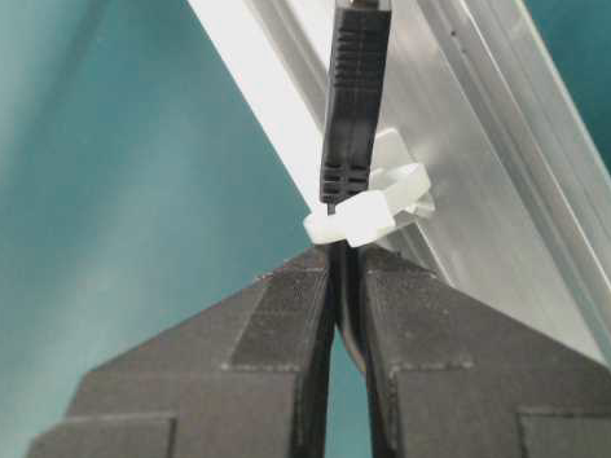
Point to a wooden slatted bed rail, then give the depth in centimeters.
I can't answer that: there isn't a wooden slatted bed rail in the photo.
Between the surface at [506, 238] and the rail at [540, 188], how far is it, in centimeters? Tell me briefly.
roughly 1.4cm
